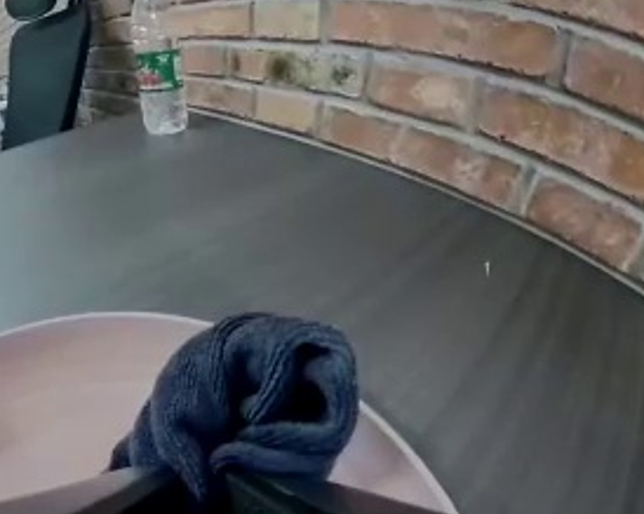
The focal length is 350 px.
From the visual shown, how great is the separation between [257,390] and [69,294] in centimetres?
17.5

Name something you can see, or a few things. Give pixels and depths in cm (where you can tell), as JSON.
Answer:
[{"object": "black office chair", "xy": [45, 34], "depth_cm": 60.4}, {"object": "brick wall", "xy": [586, 12]}, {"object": "cloth", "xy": [250, 390], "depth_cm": 10.1}]

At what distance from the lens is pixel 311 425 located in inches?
3.86

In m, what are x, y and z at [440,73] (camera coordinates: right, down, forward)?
(0.122, -0.177, 0.342)

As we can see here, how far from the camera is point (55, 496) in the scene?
55 mm

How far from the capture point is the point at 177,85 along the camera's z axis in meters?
0.45

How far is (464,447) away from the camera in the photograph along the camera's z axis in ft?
0.52

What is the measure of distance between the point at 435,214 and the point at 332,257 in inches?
5.14

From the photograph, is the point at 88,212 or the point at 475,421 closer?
the point at 475,421

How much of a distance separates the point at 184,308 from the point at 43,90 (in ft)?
2.64

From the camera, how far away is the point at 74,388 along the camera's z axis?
12.2 cm

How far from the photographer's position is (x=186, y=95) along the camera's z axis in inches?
23.24

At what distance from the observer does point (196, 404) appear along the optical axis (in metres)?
0.09

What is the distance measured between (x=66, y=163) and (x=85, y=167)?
0.04 metres

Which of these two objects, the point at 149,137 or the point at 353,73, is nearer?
the point at 353,73

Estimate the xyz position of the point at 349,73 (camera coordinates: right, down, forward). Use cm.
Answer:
(3.9, -20.9, 40.1)

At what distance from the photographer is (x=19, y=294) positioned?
0.602 ft

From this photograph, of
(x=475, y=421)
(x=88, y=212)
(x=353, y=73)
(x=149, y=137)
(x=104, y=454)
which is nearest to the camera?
(x=104, y=454)
